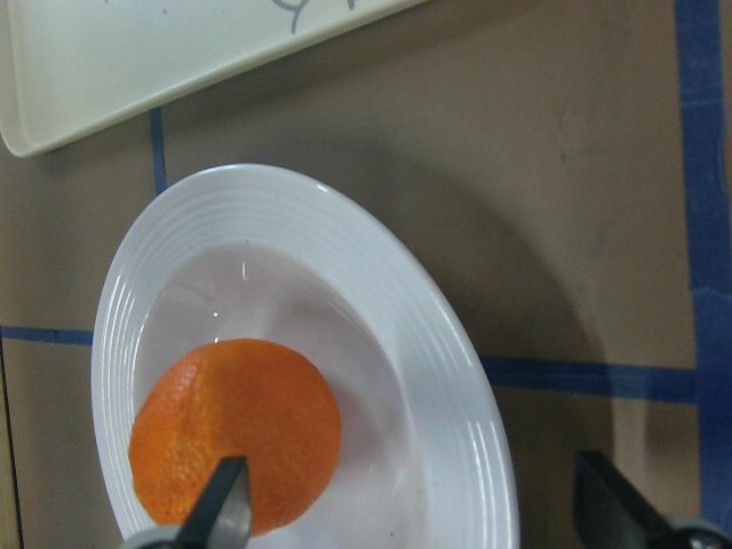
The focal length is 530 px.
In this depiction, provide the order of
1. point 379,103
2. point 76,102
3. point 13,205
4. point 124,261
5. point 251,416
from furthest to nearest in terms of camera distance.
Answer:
point 13,205, point 76,102, point 124,261, point 379,103, point 251,416

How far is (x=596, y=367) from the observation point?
0.523 ft

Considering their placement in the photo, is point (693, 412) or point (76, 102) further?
point (76, 102)

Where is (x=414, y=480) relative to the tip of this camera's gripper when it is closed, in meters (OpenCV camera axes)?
(0.004, 0.015, 0.026)

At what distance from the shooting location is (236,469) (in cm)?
13.8

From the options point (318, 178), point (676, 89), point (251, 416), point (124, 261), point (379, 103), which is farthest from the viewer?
point (124, 261)

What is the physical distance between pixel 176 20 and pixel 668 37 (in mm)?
216

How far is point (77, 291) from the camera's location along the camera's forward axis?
1.124 feet

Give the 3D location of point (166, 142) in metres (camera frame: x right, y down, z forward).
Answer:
(-0.104, -0.068, 0.273)

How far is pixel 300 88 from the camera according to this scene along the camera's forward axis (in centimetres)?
21.8

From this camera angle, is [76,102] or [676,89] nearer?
[676,89]

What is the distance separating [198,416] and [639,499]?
0.416 ft

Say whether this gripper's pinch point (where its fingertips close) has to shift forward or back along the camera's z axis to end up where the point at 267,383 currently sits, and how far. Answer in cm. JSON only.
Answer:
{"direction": "forward", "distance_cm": 2.3}

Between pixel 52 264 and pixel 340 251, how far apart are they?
0.276m

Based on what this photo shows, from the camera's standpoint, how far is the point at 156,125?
0.278m

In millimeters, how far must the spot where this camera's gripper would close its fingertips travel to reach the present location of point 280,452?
43

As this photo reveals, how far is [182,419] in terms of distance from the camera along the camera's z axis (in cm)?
17.2

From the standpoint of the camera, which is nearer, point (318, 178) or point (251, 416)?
point (251, 416)

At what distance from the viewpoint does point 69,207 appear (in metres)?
0.340

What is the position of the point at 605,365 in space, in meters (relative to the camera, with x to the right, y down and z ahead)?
(0.070, 0.027, 0.158)

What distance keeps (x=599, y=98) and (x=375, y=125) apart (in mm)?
78

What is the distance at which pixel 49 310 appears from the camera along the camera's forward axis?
36.8 cm

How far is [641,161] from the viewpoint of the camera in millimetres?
148

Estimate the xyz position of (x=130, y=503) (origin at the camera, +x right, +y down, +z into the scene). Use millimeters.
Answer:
(-119, 115, 265)

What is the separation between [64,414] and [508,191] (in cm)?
34.7

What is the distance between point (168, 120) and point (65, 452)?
25.5cm

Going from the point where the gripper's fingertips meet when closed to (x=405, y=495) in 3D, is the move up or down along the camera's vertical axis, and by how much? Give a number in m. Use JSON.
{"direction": "down", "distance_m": 0.022}
